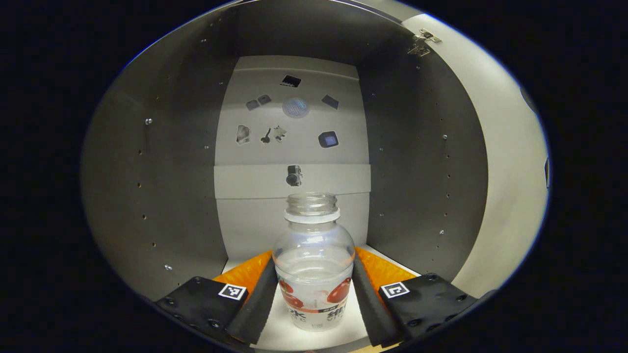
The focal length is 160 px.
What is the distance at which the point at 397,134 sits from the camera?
266 mm

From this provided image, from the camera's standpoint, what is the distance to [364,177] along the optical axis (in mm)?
357

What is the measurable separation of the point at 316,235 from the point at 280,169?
0.770 feet

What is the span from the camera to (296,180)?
0.317 meters

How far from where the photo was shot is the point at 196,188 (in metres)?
0.203

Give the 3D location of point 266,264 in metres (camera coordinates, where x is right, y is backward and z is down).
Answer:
(-0.038, -0.108, 0.080)

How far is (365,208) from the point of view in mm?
360

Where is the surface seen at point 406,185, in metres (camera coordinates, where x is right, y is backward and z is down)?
(0.172, -0.250, 0.014)

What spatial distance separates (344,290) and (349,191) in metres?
0.270

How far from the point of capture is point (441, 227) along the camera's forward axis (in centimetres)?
16.5

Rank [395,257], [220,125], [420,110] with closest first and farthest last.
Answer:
[420,110] → [395,257] → [220,125]

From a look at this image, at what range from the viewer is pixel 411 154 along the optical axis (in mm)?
237

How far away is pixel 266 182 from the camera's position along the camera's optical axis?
30.2 cm

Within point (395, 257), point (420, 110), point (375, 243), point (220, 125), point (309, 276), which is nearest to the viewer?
point (309, 276)

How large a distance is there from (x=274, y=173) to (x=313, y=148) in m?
0.105

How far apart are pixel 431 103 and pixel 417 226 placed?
0.235 metres

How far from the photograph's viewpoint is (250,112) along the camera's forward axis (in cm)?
30.3

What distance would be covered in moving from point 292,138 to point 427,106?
0.910 ft

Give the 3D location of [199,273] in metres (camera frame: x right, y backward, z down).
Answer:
(-0.172, -0.145, 0.164)

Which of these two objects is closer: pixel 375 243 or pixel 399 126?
pixel 399 126

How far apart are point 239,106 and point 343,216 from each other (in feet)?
1.238

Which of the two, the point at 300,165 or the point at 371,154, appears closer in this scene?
the point at 300,165

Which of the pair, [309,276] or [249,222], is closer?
[309,276]
